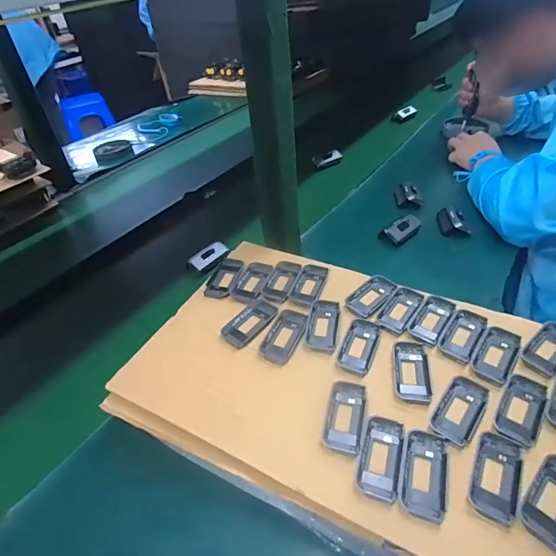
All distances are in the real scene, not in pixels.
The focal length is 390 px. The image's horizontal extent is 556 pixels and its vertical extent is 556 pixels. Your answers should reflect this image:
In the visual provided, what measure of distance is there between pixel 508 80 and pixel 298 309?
32.75 inches

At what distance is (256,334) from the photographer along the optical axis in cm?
48.1

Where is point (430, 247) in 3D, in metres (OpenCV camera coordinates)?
(0.273, -0.054, 0.703)

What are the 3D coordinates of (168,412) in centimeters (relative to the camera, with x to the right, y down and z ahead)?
(-11.3, 13.9, 40.6)

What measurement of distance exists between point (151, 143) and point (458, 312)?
105.8cm

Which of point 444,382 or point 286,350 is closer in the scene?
point 444,382

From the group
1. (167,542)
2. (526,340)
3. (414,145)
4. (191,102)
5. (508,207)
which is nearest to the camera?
(167,542)

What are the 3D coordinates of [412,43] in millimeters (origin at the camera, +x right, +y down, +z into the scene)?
(593, -1037, 1736)

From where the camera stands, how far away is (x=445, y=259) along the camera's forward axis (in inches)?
26.64

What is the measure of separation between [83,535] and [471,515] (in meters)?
0.375

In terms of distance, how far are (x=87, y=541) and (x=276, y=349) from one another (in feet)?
0.893

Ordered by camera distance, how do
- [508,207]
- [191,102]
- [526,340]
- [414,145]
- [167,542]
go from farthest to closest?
[191,102] > [414,145] > [508,207] > [526,340] > [167,542]

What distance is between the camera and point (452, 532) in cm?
32.1

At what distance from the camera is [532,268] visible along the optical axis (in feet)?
2.677

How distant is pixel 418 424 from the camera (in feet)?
1.283

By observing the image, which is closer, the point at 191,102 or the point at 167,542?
the point at 167,542

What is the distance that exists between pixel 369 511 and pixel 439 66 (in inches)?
75.08

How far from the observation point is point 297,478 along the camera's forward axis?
1.171 feet

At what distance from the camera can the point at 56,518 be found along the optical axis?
40.5cm

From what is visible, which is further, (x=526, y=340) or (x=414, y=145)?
(x=414, y=145)

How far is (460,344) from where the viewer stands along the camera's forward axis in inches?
17.89

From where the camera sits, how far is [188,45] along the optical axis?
5.670 ft

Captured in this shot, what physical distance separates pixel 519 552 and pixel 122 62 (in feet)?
9.247
